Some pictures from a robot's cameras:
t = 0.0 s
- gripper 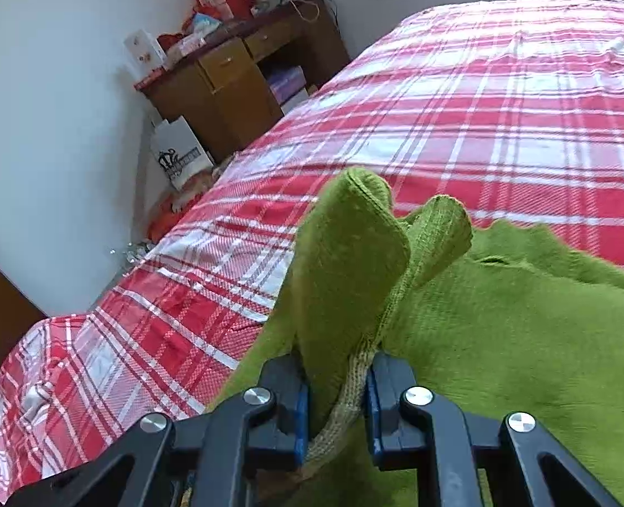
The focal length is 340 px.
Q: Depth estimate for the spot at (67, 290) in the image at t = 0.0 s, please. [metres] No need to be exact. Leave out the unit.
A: 1.4
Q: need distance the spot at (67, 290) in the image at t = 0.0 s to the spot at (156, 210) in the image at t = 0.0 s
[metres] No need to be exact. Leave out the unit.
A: 0.7
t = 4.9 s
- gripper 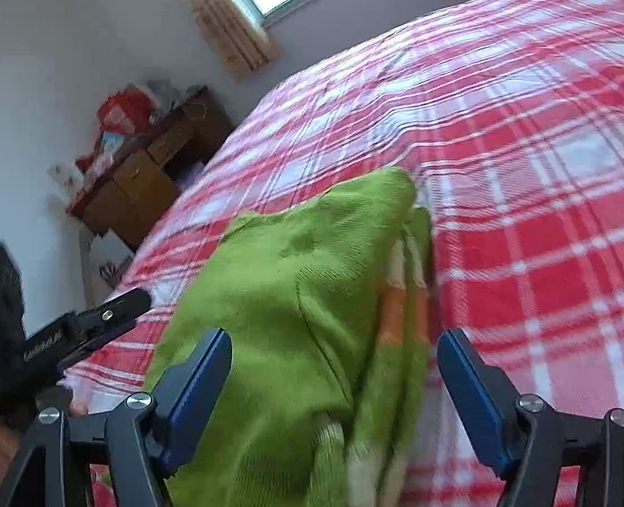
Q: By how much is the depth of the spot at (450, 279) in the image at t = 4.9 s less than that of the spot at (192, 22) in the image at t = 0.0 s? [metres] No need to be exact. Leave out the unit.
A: 1.3
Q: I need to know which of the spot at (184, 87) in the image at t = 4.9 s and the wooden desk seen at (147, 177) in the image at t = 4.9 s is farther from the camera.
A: spot at (184, 87) in the image at t = 4.9 s
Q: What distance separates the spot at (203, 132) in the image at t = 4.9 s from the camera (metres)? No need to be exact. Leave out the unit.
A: 2.1
